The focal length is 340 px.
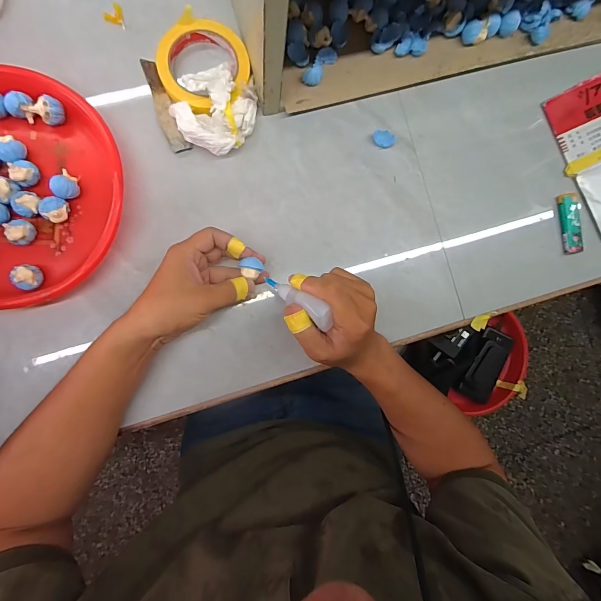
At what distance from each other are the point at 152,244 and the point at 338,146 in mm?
259

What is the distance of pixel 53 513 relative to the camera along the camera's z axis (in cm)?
34.5

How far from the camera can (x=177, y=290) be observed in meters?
0.332

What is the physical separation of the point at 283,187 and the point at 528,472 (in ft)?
4.418

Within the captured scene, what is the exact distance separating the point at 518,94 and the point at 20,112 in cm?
60.5

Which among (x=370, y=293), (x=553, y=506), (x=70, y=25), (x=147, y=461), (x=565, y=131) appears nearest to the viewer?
(x=370, y=293)

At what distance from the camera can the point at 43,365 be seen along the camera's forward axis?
39.9 centimetres

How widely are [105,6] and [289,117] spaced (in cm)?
24.9

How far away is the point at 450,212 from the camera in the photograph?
0.442 metres

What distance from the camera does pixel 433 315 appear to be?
1.458ft

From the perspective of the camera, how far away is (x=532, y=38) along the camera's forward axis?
43.9cm

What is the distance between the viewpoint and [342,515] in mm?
348

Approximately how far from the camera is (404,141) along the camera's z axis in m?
0.441

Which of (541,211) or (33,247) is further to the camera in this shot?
(541,211)

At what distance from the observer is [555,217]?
451 mm

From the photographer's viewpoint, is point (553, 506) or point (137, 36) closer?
point (137, 36)

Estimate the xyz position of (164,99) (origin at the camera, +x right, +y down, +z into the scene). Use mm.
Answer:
(-162, -239, 406)

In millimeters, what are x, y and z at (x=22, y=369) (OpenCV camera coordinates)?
(-314, 78, 386)

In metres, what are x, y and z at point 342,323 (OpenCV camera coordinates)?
(0.040, 0.021, 0.318)

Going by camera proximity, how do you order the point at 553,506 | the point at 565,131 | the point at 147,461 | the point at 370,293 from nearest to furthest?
the point at 370,293 < the point at 565,131 < the point at 147,461 < the point at 553,506

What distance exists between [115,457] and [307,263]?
40.36 inches

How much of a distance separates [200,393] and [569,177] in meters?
0.557

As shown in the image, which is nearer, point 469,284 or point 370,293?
point 370,293
